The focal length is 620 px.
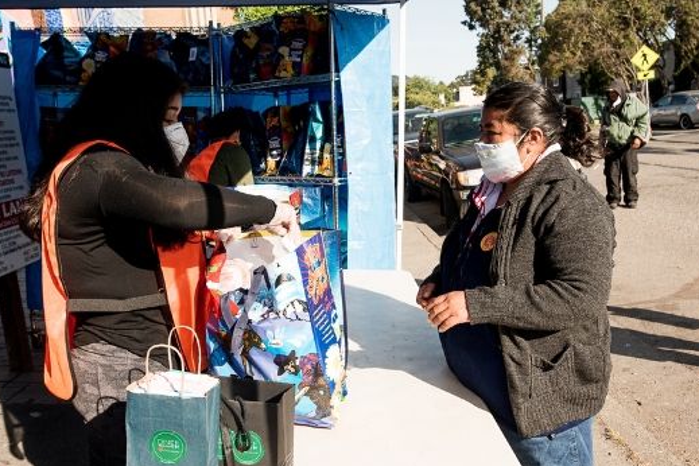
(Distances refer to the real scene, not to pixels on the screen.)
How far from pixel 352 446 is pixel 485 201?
90cm

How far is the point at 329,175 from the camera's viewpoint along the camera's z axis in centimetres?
536

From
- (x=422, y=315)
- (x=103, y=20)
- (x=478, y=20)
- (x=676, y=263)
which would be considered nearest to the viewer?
(x=422, y=315)

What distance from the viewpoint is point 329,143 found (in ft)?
17.6

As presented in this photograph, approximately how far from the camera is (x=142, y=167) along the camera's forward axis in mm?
1670

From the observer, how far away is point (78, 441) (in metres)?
3.62

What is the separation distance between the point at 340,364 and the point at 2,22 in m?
7.68

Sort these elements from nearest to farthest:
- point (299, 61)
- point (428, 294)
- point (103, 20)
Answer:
point (428, 294) → point (299, 61) → point (103, 20)

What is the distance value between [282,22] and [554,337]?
4.34 meters

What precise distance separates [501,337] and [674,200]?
1013 centimetres

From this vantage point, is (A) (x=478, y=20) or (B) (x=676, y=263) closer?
(B) (x=676, y=263)

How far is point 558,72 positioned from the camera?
107 ft

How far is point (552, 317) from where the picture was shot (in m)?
1.70

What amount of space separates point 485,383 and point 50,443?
281 centimetres

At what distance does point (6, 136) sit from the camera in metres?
4.35

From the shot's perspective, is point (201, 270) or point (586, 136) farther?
point (586, 136)

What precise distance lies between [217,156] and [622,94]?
24.4 feet

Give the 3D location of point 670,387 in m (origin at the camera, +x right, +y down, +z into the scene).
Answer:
(2.16, 1.04, 4.22)

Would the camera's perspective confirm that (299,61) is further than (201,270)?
Yes

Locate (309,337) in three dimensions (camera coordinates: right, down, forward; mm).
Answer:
(-111, 287, 1711)

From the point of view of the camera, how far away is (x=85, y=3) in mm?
5015

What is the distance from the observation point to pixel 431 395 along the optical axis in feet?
6.90

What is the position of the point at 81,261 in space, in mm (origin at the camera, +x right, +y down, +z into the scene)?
(-762, 82, 1762)
